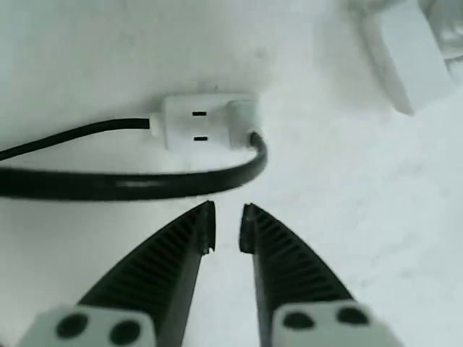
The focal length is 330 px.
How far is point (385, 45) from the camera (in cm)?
14.8
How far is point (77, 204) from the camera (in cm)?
18.8
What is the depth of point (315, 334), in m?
0.071
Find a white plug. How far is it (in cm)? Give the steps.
Pixel: (198, 122)
Endpoints: (150, 125), (257, 119)
Span in the image = √((257 − 150)² + (125 − 119)²) = 107 px
Actual span ≈ 5.8 cm
Depth = focal length × actual span / span in the image = 330 × 5.8 / 107 = 17.9 cm
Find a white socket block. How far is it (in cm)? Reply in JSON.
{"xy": [409, 61], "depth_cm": 14.7}
